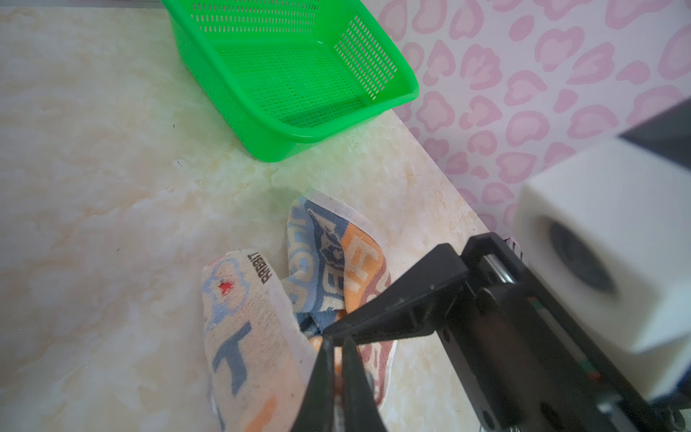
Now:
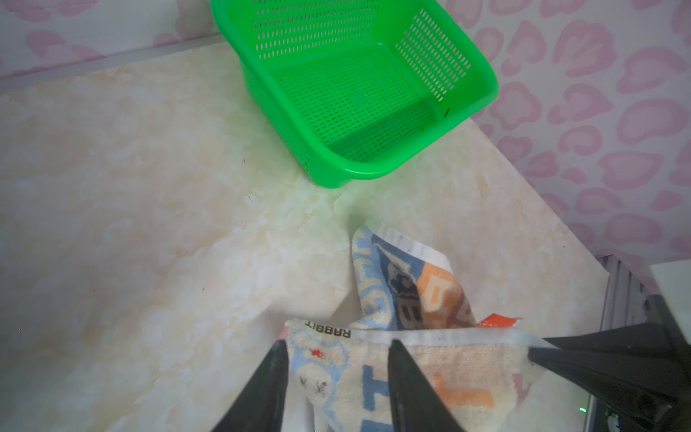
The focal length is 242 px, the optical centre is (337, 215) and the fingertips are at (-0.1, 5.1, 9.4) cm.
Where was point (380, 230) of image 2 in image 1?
[314, 195]
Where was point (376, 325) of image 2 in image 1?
[296, 281]
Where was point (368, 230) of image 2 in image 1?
[303, 197]
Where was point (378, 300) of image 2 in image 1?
[301, 260]
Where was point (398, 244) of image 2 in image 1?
[326, 206]
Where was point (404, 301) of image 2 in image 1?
[332, 270]
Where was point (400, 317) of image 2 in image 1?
[322, 281]
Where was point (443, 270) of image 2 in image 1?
[366, 234]
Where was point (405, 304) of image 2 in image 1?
[332, 273]
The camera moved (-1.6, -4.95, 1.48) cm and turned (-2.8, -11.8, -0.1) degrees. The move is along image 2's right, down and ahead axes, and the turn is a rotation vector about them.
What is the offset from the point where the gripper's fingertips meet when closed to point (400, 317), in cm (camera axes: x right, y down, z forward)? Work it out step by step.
Match in image 1: (322, 281)
Lens distortion: small
With the camera's turn undone = (322, 281) rotated by (2.8, 11.8, 0.1) degrees = (372, 269)
Parallax in y = 269 − 317 = -48 px
Pixels from centre = 269 − 215 = 54 px
Depth = (focal length × move down − pixels from centre × move ahead) / parallax = (242 × (-4.95) − 54 × 1.48) / (-48) = (-1197.9 − 79.92) / (-48) = -1277.82 / (-48) = 26.6 cm
Right of the camera ≈ 6.9 cm
Down from the camera ≈ 10.5 cm
From the fingertips = (right, down, depth) − fingertips = (6.9, 10.5, 26.6) − (-0.1, 5.1, 9.4) = (7.0, 5.4, 17.2) cm
Is that point where the fingertips would close? no
